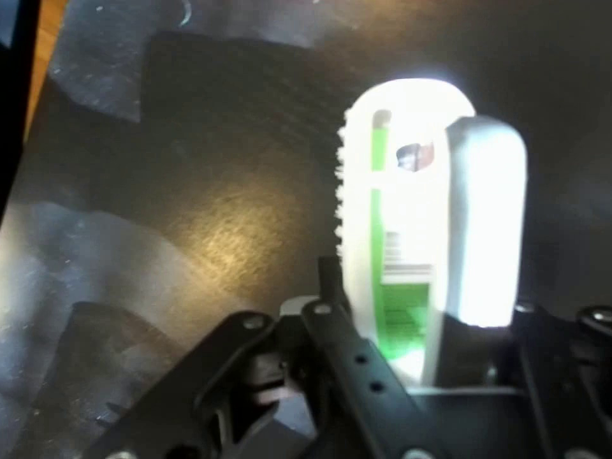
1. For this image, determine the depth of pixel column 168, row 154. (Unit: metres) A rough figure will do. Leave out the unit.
0.20
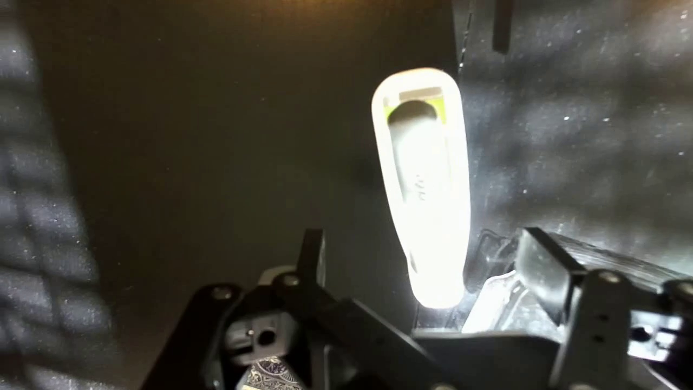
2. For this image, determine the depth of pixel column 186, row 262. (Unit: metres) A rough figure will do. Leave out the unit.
0.26
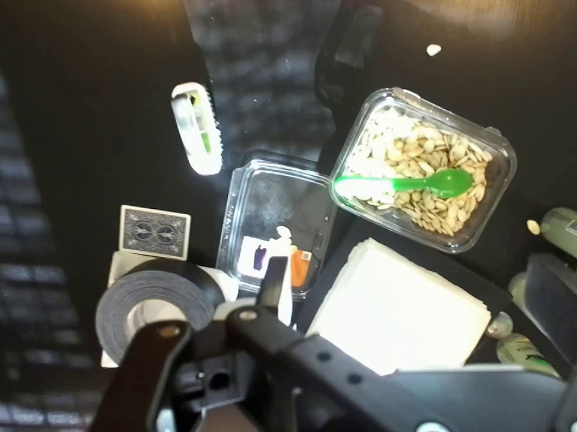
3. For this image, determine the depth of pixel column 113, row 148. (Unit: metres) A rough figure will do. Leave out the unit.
0.58
